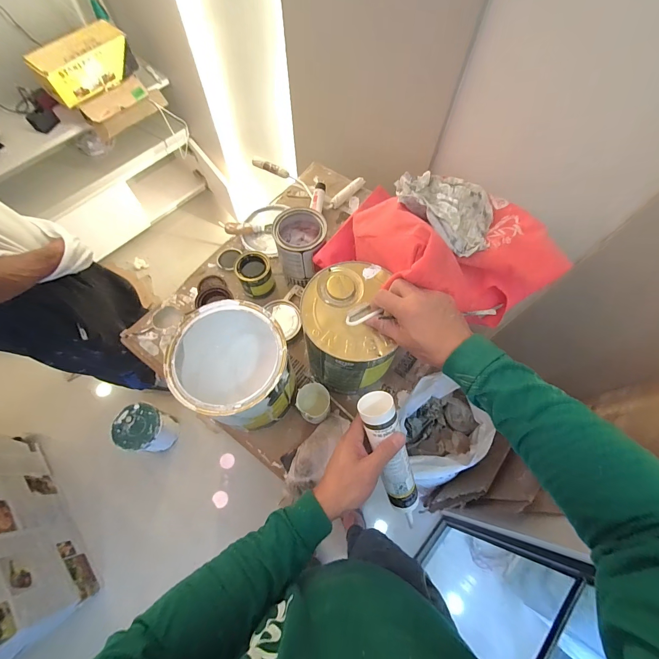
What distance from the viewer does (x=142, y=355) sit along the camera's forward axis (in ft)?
2.190

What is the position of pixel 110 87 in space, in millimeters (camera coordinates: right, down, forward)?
(-830, -916, 1230)

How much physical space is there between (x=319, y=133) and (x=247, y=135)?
1.587 ft

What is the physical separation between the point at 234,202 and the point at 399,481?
149.7 centimetres

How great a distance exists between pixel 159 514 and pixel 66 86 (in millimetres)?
1625

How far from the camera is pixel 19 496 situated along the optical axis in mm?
1136

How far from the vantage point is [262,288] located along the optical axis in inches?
26.90

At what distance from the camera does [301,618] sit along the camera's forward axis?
1.007 feet

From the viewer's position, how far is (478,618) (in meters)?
1.220

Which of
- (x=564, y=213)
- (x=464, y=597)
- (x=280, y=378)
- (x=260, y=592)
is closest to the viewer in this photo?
(x=260, y=592)

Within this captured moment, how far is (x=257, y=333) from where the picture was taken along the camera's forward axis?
0.586 m

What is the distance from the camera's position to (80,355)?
0.896 metres

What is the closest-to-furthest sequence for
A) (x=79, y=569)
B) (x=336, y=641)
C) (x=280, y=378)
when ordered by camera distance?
(x=336, y=641)
(x=280, y=378)
(x=79, y=569)

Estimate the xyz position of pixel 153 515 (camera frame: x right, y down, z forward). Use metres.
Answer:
(-0.719, 0.761, 1.329)

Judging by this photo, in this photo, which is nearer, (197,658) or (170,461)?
(197,658)

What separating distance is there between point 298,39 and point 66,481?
175.4cm

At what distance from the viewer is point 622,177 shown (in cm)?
59.2

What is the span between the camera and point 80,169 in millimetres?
1482

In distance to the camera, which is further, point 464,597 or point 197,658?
point 464,597

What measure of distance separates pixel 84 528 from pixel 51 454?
1.174ft

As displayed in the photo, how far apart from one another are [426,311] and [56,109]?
165.3cm

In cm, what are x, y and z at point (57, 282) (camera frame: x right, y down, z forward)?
(-61.3, -10.7, 73.2)

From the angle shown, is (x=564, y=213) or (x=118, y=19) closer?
(x=564, y=213)
